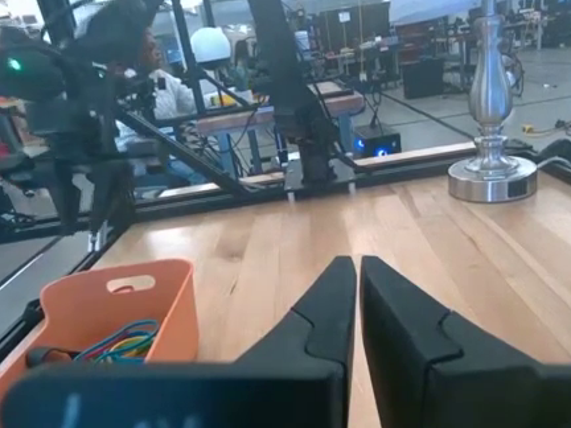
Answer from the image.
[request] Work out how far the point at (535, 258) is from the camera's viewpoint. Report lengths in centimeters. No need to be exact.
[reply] 45 cm
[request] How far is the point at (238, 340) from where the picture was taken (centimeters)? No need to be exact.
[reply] 41 cm
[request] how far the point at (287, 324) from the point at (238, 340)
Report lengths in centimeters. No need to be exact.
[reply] 36 cm
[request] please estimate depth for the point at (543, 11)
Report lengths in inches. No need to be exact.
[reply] 153 in
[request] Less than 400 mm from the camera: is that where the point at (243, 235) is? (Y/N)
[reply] N
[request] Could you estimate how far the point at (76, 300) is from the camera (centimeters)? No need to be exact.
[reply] 41 cm
